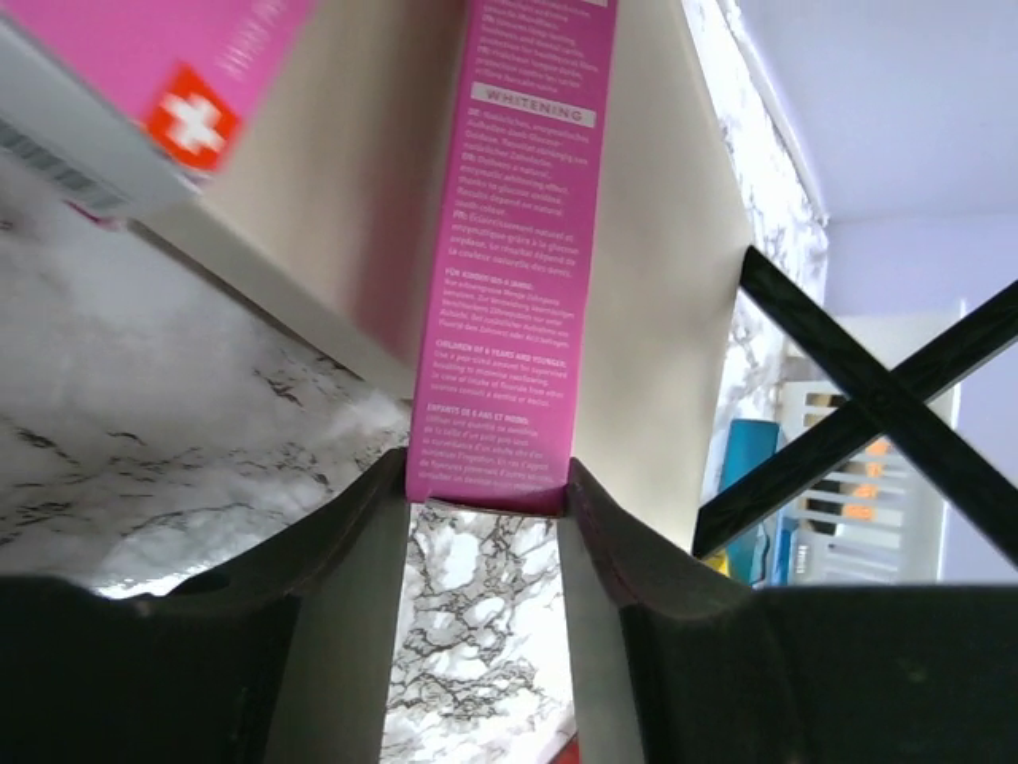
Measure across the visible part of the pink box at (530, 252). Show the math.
Actual size ≈ 3.4 cm
Endpoints: (437, 242), (591, 259)
Apparent size = √((591 - 437)² + (259 - 242)²) = 155 px
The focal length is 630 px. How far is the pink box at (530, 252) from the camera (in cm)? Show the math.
Distance = focal length × actual size / apparent size = 630 × 3.4 / 155 = 13.8 cm
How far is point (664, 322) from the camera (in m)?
0.312
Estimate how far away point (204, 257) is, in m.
0.128
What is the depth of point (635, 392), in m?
0.287
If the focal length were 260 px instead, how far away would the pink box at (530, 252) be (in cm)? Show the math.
Distance = focal length × actual size / apparent size = 260 × 3.4 / 155 = 5.7 cm
